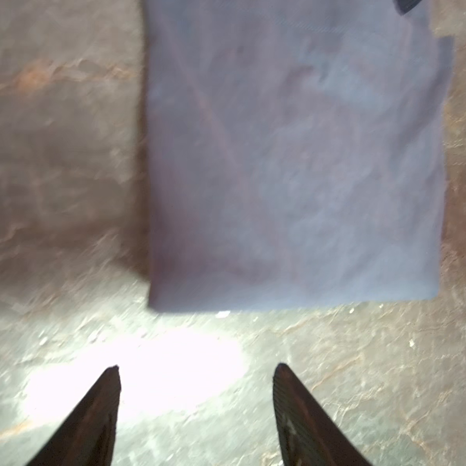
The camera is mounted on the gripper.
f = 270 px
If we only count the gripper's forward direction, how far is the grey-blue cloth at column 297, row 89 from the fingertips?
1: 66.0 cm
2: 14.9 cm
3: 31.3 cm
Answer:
2
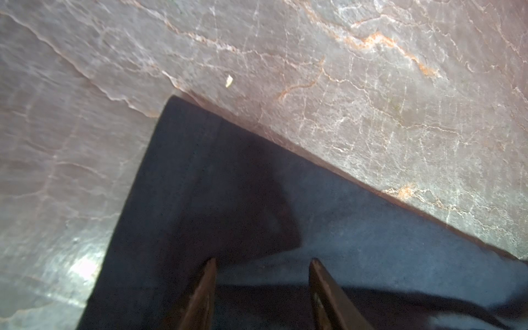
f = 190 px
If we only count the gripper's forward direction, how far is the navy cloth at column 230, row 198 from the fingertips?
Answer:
2.3 cm
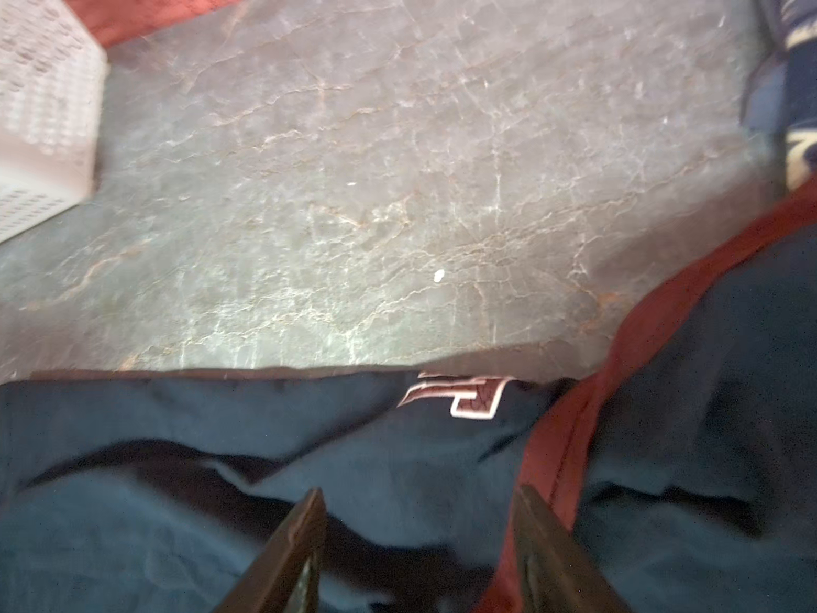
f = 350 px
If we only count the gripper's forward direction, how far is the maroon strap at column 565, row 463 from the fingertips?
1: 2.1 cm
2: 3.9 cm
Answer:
2
